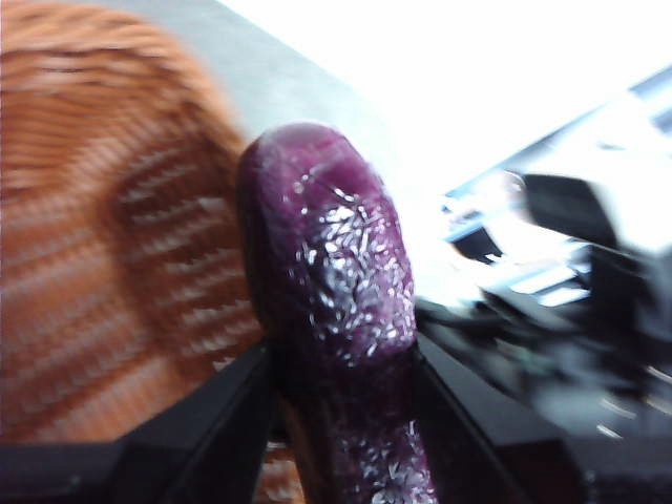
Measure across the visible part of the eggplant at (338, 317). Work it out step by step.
True span ≈ 3.8 cm
Edge pixels: (263, 328), (414, 307)
Span in the image = √((414 - 263)² + (328 - 307)²) = 152 px
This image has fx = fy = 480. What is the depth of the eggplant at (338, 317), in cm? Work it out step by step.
Distance from the camera = focal length × true span / span in the image = 480 × 3.8 / 152 = 12.0 cm
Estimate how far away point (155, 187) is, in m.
0.235
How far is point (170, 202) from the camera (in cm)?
23.5
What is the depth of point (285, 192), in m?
0.109
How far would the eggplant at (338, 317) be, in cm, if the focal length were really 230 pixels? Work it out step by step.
Distance from the camera = focal length × true span / span in the image = 230 × 3.8 / 152 = 5.8 cm
